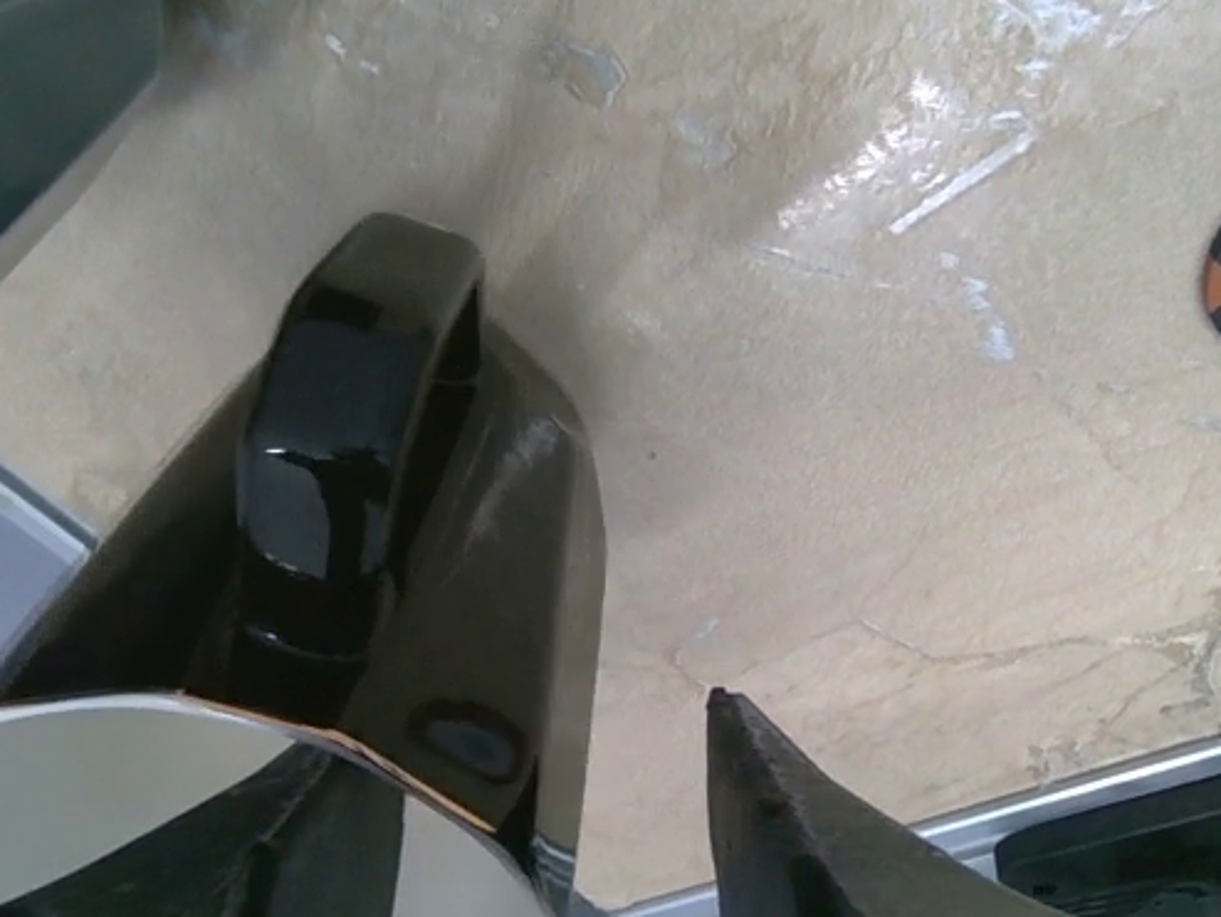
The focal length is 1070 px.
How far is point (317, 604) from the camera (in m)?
0.120
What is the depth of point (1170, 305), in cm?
18.4
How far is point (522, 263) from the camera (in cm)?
19.6
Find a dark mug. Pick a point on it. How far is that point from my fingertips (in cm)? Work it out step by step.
Where the fingertips would meet: at (557, 710), depth: about 14.8 cm
Dark mug: at (339, 589), depth: about 11.9 cm
Ahead = object depth - fingertip depth = 11.9 - 14.8 = -2.9 cm
Right of the fingertips: about -2.3 cm
Down from the fingertips: about -1.8 cm
Distance = sqrt(ahead^2 + right^2 + down^2) = sqrt((-2.9)^2 + (-2.3)^2 + (-1.8)^2) = 4.1 cm
